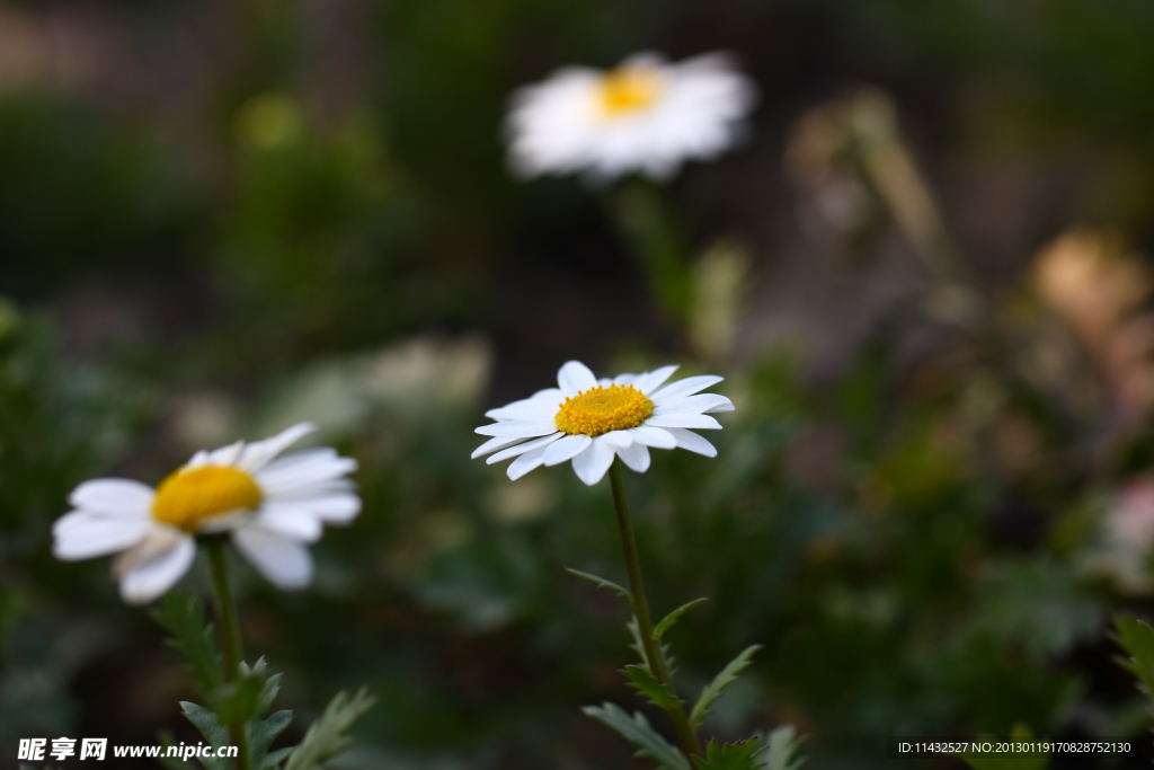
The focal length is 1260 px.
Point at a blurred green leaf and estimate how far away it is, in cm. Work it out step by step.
Pixel: (192, 638)
Endpoints: (169, 591), (216, 691)
Size in the image = √((216 - 169)² + (691 - 591)²) = 110 px
Real size ≈ 1.3 cm
Depth = focal length × real size / size in the image = 1260 × 1.3 / 110 = 14.9 cm
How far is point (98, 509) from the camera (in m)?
0.148
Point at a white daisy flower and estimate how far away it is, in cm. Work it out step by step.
Pixel: (213, 506)
Endpoints: (52, 545), (352, 487)
Size in the image = √((352 - 52)² + (545 - 487)²) = 306 px
Real size ≈ 3.5 cm
Depth = focal length × real size / size in the image = 1260 × 3.5 / 306 = 14.4 cm
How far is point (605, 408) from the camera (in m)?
0.157
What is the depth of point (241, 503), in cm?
14.8
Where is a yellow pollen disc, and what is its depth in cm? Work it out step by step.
Pixel: (203, 495)
Endpoints: (152, 506), (257, 486)
Size in the image = √((257 - 152)² + (506 - 486)²) = 107 px
Real size ≈ 1.2 cm
Depth = focal length × real size / size in the image = 1260 × 1.2 / 107 = 14.1 cm
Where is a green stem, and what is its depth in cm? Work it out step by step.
Pixel: (644, 612)
Endpoints: (614, 458), (685, 755)
Size in the image = √((685 - 614)² + (755 - 458)²) = 305 px
Real size ≈ 3.7 cm
Depth = focal length × real size / size in the image = 1260 × 3.7 / 305 = 15.3 cm
